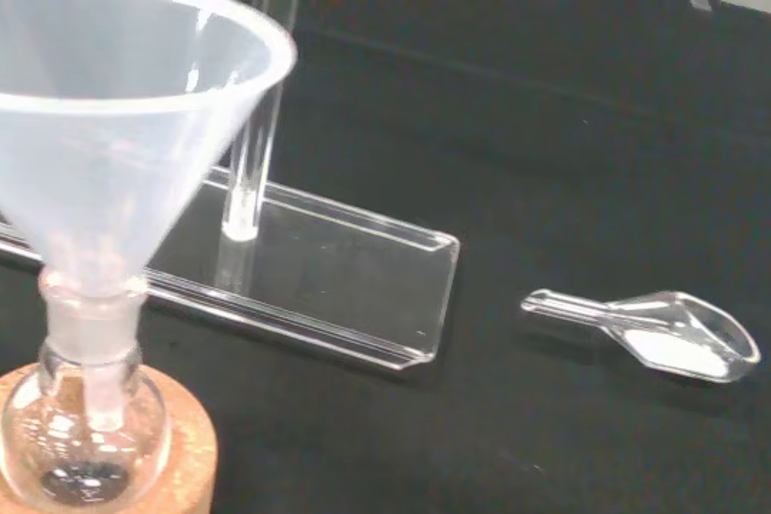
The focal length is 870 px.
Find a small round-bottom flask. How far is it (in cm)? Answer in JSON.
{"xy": [83, 429], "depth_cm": 24.4}
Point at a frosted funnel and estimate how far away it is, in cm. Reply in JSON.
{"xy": [90, 113], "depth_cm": 16.7}
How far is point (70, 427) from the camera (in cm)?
24.3
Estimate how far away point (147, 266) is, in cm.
36.9
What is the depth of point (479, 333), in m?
0.39
